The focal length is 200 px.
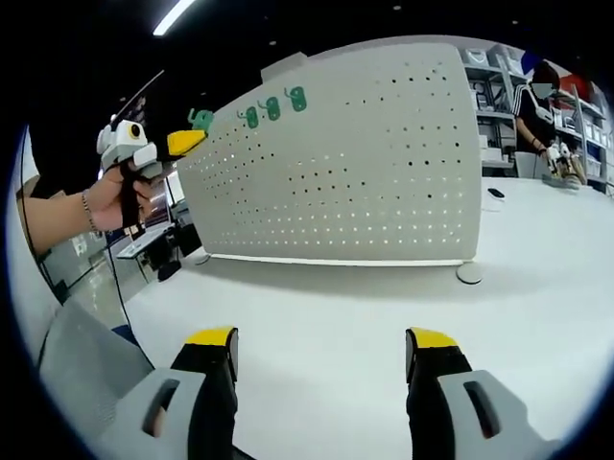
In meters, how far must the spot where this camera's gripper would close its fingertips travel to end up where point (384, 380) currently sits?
0.120

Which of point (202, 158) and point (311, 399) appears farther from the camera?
point (202, 158)

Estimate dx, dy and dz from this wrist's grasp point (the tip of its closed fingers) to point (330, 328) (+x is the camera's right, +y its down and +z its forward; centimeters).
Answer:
(0.5, 7.1, 13.0)

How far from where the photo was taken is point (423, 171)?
0.263 m

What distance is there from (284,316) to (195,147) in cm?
27.6

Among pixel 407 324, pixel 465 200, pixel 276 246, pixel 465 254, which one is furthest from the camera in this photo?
pixel 276 246

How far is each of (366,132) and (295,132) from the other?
0.395 ft

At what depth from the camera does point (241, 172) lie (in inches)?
15.49

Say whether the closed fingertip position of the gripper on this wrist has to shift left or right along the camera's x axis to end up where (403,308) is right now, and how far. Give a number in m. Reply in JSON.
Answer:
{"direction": "right", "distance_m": 0.108}

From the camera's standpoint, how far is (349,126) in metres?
0.275

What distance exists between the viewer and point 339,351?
219 mm

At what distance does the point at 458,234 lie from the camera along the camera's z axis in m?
0.280

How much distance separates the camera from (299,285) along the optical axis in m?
0.368

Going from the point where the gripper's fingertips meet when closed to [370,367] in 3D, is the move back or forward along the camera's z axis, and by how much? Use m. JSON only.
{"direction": "forward", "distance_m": 0.058}

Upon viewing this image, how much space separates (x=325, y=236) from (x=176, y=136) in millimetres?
301

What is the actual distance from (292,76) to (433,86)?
22.5 cm

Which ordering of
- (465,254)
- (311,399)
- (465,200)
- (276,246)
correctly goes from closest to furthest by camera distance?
(311,399)
(465,200)
(465,254)
(276,246)

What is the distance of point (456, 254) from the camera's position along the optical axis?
296 millimetres

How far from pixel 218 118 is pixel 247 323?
418 millimetres

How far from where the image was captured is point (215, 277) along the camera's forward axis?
458mm

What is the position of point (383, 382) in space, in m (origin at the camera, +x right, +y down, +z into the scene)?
(0.068, 0.154, 0.163)

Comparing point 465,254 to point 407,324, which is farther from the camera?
point 465,254

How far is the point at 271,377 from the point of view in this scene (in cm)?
19.6

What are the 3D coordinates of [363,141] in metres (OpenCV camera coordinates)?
(0.067, -0.143, 0.279)

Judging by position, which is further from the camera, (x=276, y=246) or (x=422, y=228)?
(x=276, y=246)

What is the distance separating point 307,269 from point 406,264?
19.5 cm

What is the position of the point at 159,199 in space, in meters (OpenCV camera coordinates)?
(-0.710, -0.161, 0.693)
